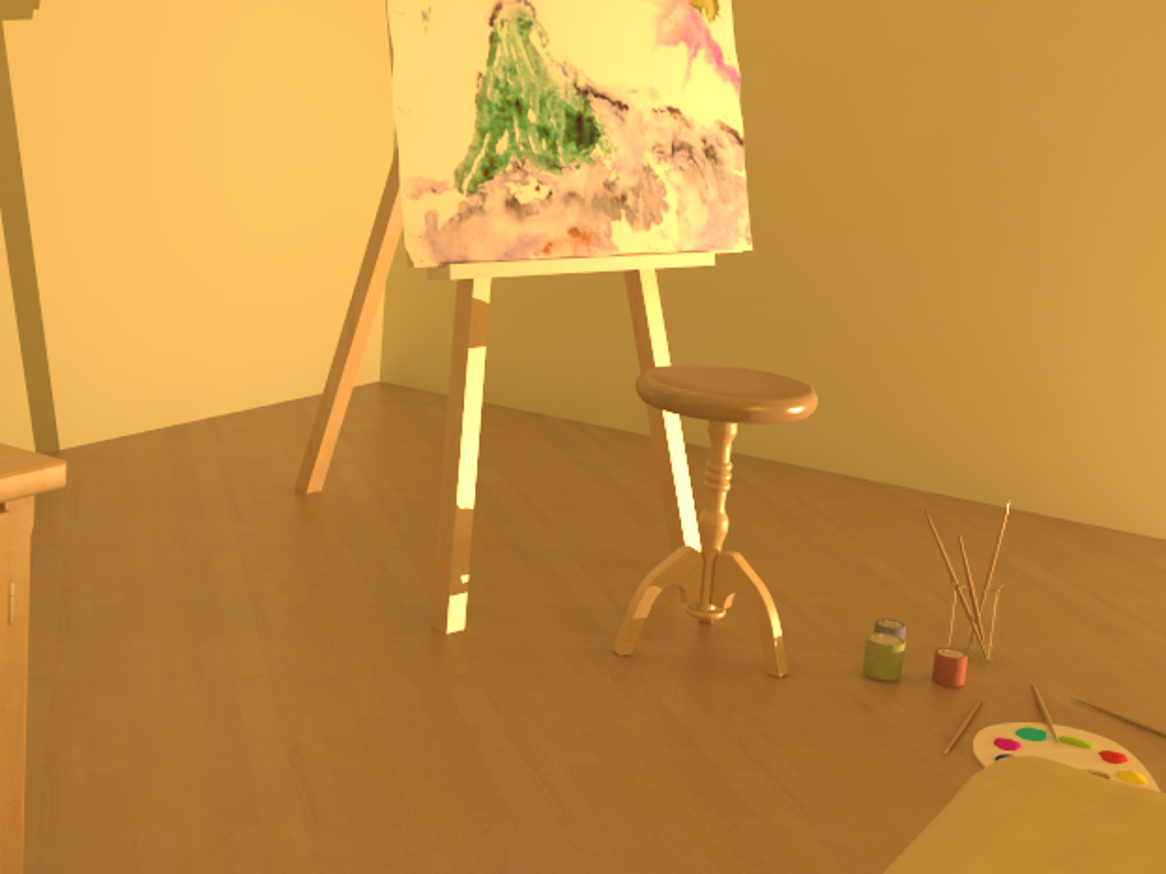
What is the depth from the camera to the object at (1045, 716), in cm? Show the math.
Edges: (1033, 683), (1055, 744)
Real span across the view: about 11.9 cm
Span in the image = sqrt((1055 - 1033)^2 + (744 - 683)^2) = 65 px
Focal length: about 1660 px
Depth = focal length * real span / span in the image = 1660 * 11.9 / 65 = 303.9 cm
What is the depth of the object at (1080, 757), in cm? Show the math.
Edges: (973, 740), (1143, 764)
Real span across the view: about 29.7 cm
Span in the image = sqrt((1143 - 973)^2 + (764 - 740)^2) = 172 px
Depth = focal length * real span / span in the image = 1660 * 29.7 / 172 = 286.6 cm
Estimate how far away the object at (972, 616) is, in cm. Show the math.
Edges: (999, 586), (987, 661)
Real span across the view: about 15.4 cm
Span in the image = sqrt((999 - 987)^2 + (661 - 586)^2) = 76 px
Depth = focal length * real span / span in the image = 1660 * 15.4 / 76 = 336.4 cm
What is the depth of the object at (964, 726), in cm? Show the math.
Edges: (981, 699), (944, 753)
Real span across the view: about 12.0 cm
Span in the image = sqrt((981 - 944)^2 + (753 - 699)^2) = 65 px
Depth = focal length * real span / span in the image = 1660 * 12.0 / 65 = 306.5 cm
